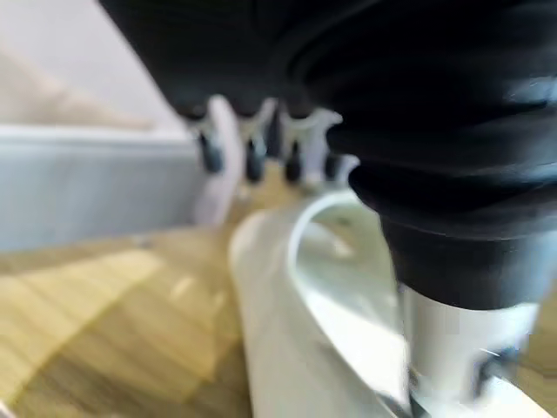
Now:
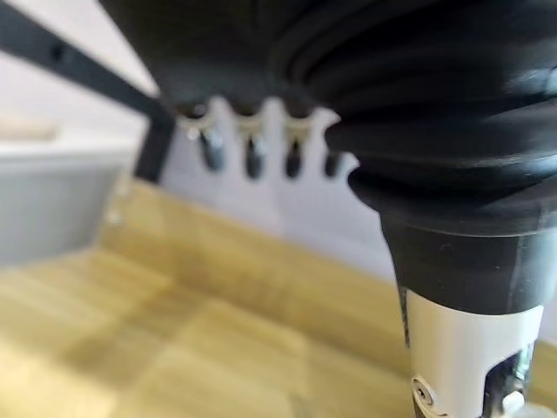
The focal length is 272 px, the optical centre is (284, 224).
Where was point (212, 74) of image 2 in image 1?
on the gripper
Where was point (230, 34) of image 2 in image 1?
on the gripper
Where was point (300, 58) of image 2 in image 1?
on the gripper
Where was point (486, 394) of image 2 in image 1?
moved
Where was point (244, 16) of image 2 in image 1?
on the gripper
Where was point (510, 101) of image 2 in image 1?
on the gripper
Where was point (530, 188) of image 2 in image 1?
on the gripper
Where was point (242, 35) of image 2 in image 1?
on the gripper
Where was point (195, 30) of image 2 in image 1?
on the gripper
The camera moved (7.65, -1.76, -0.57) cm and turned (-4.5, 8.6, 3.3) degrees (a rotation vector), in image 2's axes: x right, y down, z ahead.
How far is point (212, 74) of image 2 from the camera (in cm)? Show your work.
Match in image 1: it moves with the camera, so can't triangulate
Depth by eye: about 8.4 cm
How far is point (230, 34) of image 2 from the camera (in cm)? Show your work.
Match in image 1: it moves with the camera, so can't triangulate
Depth by eye: about 6.8 cm
